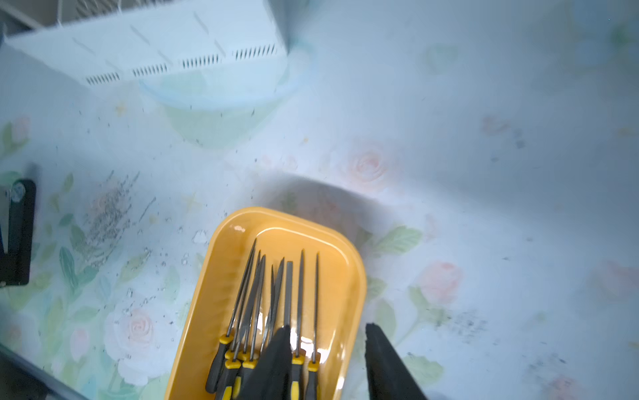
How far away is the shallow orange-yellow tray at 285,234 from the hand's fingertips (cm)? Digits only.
20.0

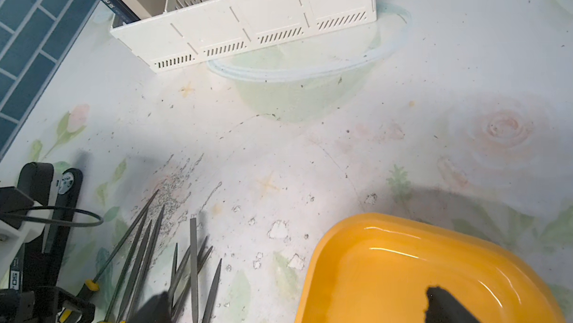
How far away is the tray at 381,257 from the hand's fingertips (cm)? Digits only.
22.5

